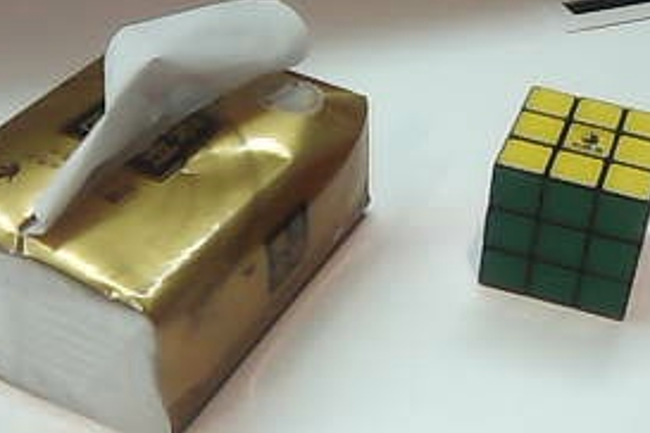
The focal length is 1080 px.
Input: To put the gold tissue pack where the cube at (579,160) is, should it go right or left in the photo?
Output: right
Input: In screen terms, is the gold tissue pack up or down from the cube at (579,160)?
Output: down
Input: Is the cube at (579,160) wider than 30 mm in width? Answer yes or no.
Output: Yes
